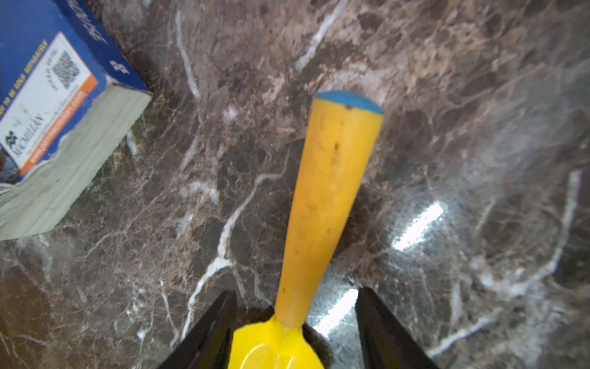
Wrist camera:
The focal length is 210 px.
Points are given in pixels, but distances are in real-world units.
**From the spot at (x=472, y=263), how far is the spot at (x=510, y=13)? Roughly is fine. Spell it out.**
Ten centimetres.

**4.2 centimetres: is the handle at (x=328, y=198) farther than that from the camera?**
Yes.

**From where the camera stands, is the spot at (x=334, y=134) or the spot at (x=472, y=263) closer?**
The spot at (x=334, y=134).

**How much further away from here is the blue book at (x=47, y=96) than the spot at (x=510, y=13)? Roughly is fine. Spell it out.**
Two centimetres.

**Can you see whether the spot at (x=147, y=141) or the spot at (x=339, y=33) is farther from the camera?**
The spot at (x=147, y=141).

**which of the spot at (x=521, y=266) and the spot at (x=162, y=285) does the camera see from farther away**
The spot at (x=162, y=285).

